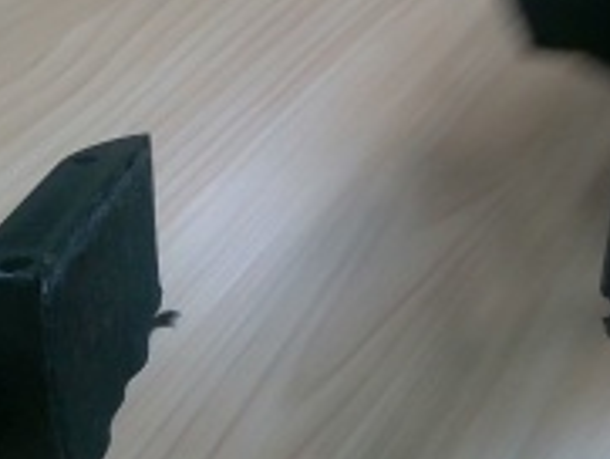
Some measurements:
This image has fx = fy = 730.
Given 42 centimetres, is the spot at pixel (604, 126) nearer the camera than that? Yep
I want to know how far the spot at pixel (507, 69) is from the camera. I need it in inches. The distance between the lens and the spot at pixel (507, 69) is 9.4 inches.
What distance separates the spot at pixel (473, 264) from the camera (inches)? The estimated depth of the spot at pixel (473, 264) from the camera is 7.5 inches.
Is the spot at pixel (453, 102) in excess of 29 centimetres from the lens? Nope
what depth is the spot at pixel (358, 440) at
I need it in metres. The depth of the spot at pixel (358, 440) is 0.163 metres.
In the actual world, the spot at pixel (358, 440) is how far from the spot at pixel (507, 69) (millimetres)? The estimated distance from the spot at pixel (507, 69) to the spot at pixel (358, 440) is 136 millimetres.
